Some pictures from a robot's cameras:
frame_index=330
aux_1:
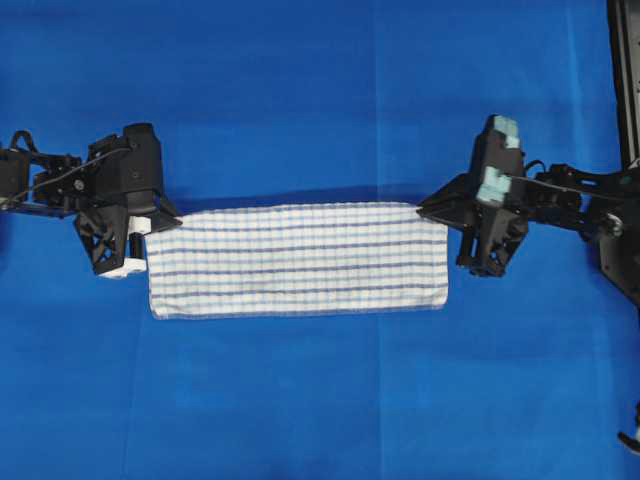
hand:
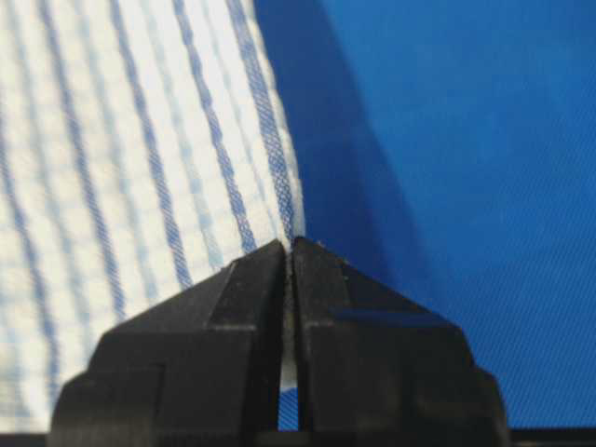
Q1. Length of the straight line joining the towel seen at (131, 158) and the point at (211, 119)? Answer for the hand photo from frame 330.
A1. Around 2.9 centimeters.

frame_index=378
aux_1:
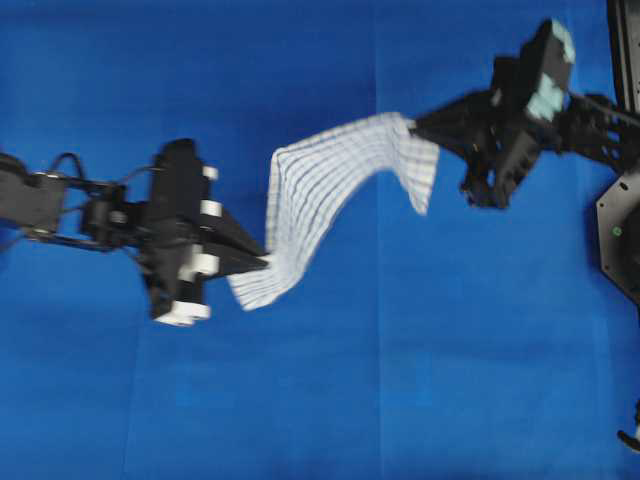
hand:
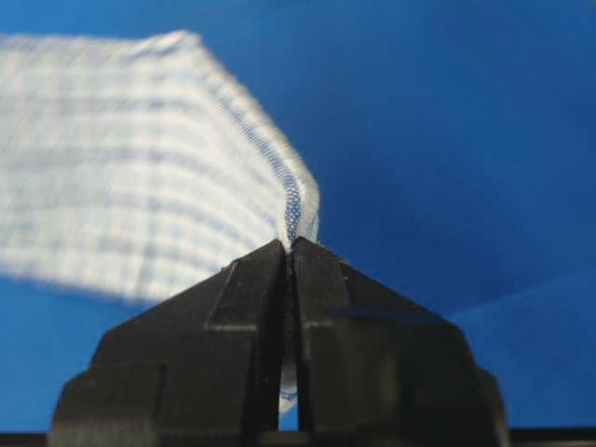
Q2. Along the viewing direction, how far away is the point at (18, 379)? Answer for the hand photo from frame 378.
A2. Looks like 31.0 centimeters.

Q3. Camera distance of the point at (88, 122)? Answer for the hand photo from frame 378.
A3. The camera is 39.0 centimeters from the point at (88, 122).

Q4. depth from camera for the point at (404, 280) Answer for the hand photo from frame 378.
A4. It's about 32.7 centimeters away.

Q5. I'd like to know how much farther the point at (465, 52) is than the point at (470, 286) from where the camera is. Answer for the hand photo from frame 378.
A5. Roughly 8.7 centimeters.

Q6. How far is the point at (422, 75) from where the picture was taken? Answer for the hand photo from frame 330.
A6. It's about 21.6 centimeters away.

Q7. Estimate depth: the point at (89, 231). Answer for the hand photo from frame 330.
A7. Around 18.9 centimeters.

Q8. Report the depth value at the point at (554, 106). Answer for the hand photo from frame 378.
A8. Somewhere near 38.0 centimeters.

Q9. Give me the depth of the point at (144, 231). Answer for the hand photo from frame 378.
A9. 34.6 centimeters or so.

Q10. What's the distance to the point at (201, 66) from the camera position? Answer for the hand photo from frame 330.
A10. 18.8 centimeters or so.

